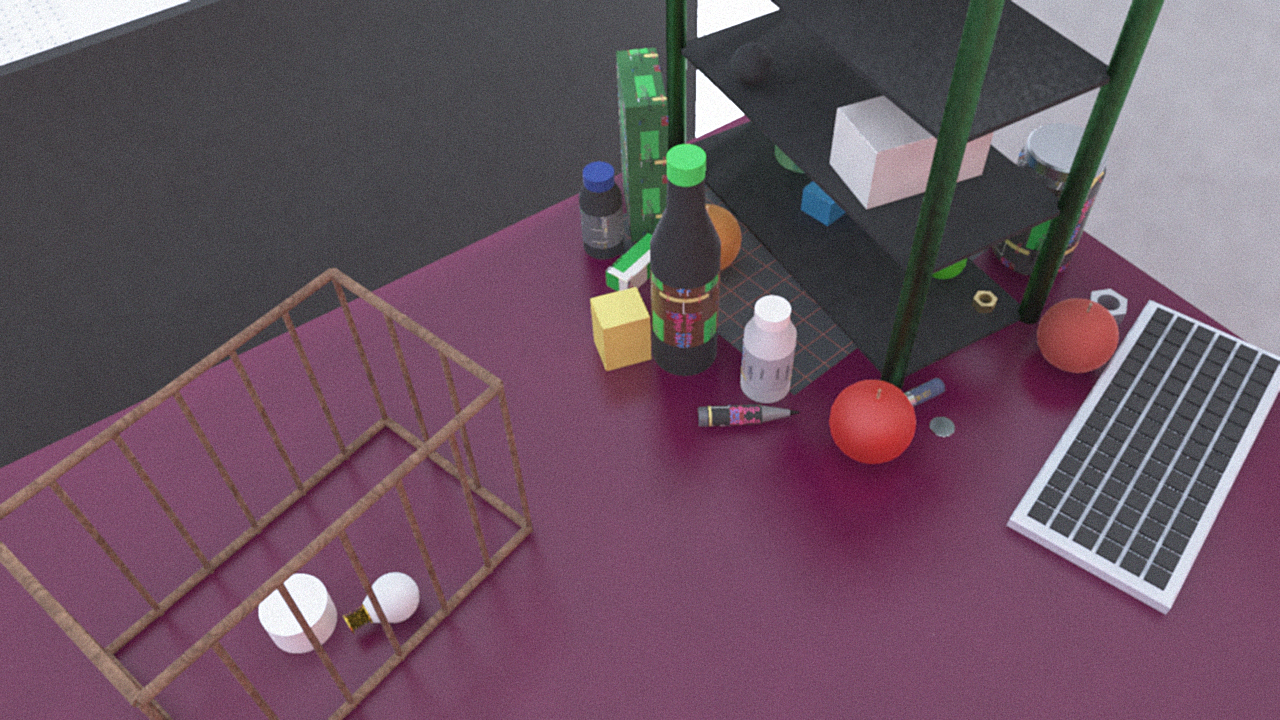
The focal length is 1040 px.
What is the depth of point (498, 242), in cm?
108.1
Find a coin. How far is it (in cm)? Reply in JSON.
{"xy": [942, 427], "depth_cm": 91.1}
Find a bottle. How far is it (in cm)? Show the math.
Position in the image: (768, 351)
Edges: (743, 347), (794, 351)
Apparent span = √((794 - 743)² + (351 - 347)²) = 51 px
Physical span ≈ 4.4 cm
Distance from the camera = focal length · physical span / apparent span = 1040 · 4.4 / 51 = 89.7 cm
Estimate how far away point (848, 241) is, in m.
1.060
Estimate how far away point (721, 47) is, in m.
1.055
